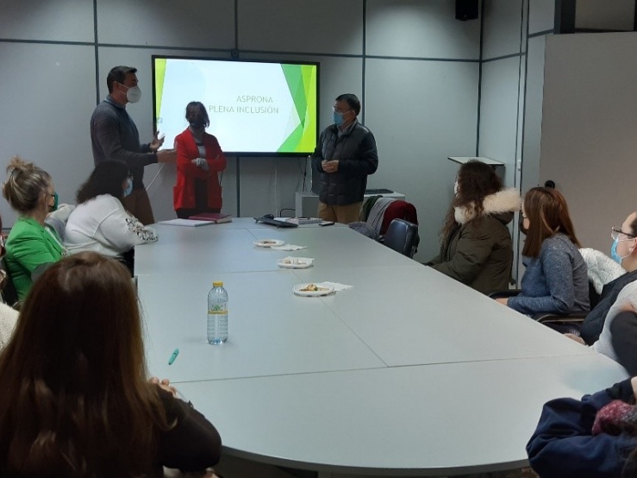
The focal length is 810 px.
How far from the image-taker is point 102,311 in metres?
1.41

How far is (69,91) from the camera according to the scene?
7.21 metres

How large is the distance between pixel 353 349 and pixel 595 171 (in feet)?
12.0

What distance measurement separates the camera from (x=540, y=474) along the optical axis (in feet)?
5.24

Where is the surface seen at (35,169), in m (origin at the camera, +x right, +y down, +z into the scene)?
(-1.23, -0.30, 3.65)

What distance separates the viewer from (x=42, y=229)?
3600 mm

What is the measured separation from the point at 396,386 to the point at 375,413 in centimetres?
22

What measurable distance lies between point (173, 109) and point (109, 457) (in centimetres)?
622

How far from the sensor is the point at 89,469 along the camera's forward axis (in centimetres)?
138

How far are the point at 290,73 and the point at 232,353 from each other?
5.34m

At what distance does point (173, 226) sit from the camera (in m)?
5.84

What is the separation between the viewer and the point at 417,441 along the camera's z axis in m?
1.80

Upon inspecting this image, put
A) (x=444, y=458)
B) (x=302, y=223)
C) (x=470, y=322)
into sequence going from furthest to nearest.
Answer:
(x=302, y=223), (x=470, y=322), (x=444, y=458)

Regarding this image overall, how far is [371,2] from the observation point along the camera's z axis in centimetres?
772

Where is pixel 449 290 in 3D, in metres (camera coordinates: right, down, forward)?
(0.58, 0.23, 3.54)

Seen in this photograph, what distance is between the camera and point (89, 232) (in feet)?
15.5

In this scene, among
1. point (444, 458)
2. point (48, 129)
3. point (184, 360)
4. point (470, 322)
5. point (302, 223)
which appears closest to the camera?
point (444, 458)

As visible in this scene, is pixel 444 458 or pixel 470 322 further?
pixel 470 322

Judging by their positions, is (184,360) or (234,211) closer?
(184,360)

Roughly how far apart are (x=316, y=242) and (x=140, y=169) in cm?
237

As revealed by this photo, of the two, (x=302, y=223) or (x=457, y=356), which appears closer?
(x=457, y=356)

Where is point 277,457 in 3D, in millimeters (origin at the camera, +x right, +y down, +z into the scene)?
(-87, 466, 1742)

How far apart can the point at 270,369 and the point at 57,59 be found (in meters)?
5.58
